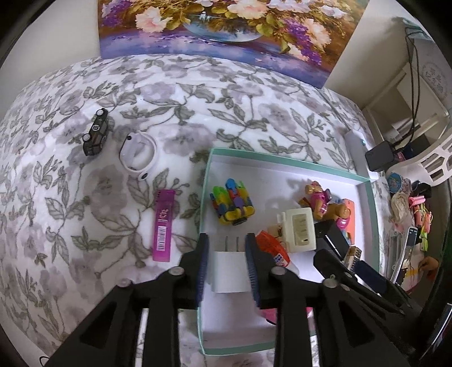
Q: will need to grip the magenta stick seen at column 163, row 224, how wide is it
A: Roughly 20 millimeters
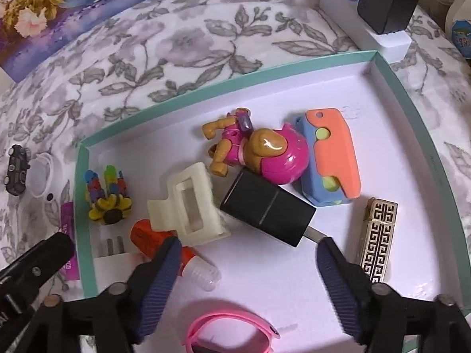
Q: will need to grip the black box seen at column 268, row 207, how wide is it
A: Roughly 27 millimeters
